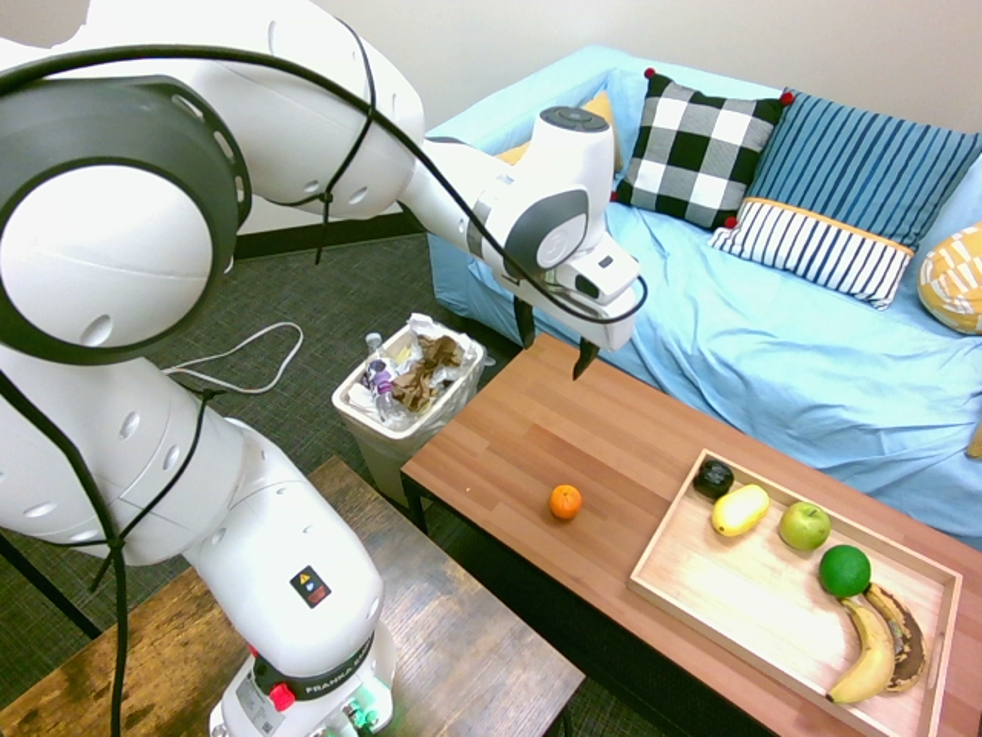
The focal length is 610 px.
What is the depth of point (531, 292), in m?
0.779
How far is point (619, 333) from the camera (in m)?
0.711
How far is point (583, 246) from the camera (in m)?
0.666
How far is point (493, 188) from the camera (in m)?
0.577
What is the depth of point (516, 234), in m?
0.563
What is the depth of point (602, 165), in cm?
60.5
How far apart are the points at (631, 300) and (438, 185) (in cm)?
25.6
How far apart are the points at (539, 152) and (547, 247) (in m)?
0.091
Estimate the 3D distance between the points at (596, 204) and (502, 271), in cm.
19.5
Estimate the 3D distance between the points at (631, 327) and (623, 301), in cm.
4.8
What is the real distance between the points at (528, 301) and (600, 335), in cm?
12.2
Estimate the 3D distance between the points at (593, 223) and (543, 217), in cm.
11.3
